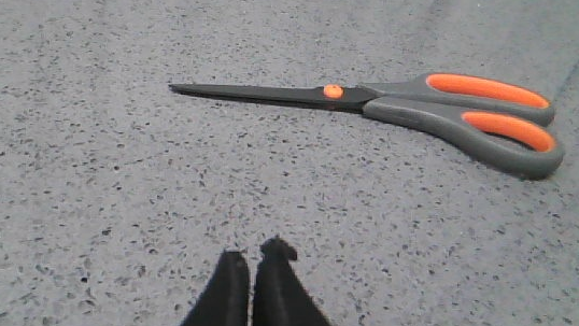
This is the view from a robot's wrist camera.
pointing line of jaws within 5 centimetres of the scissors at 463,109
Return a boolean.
false
